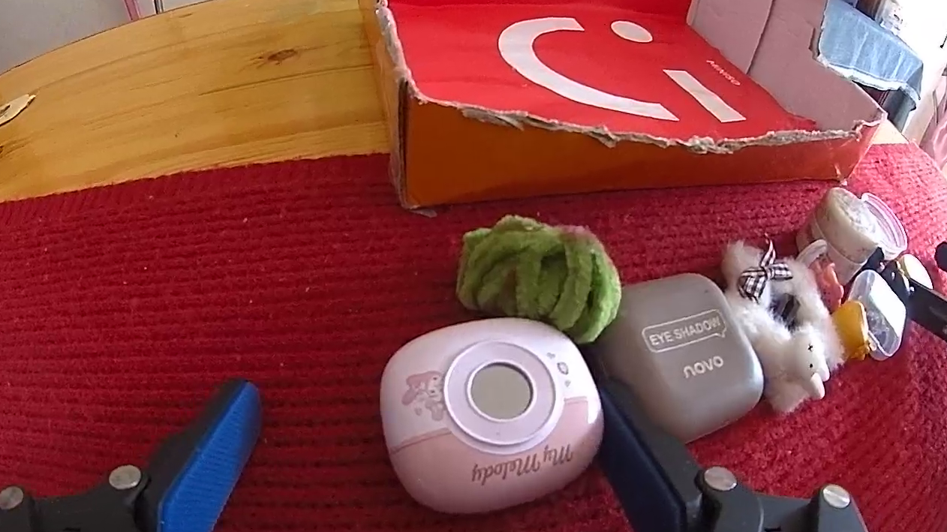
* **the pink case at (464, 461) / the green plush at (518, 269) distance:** 4.8 centimetres
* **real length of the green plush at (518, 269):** 4.4 centimetres
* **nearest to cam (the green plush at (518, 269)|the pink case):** The pink case
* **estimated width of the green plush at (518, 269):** 2.4 centimetres
